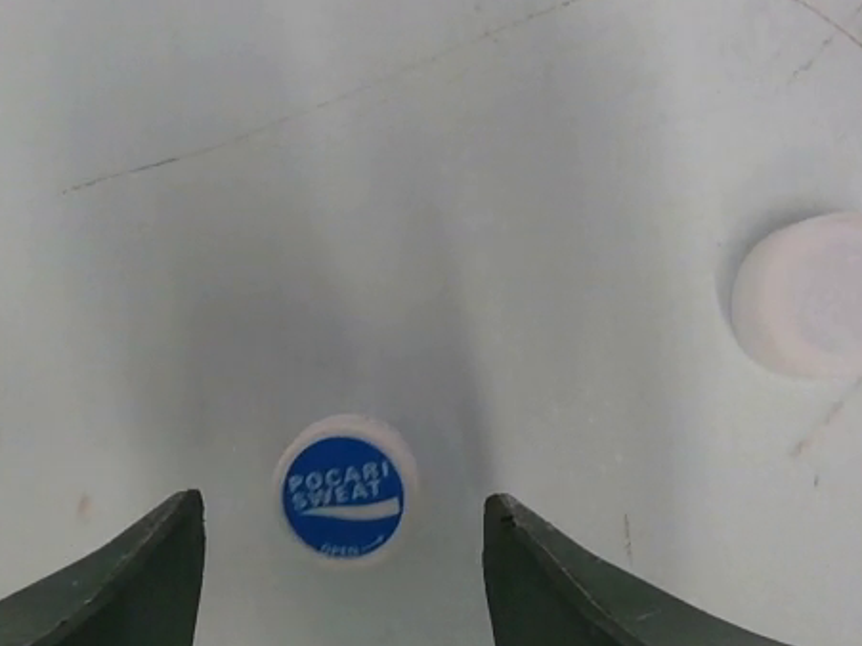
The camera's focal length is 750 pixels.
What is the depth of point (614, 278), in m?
0.153
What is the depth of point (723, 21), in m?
0.147
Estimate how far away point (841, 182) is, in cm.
14.7
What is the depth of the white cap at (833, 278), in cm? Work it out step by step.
Real size: about 3.1 cm
Opposite edges: (833, 215), (833, 375)
Size in pixels = 375 - 215 = 160 px
Depth = focal length * real size / size in pixels = 750 * 3.1 / 160 = 14.5 cm
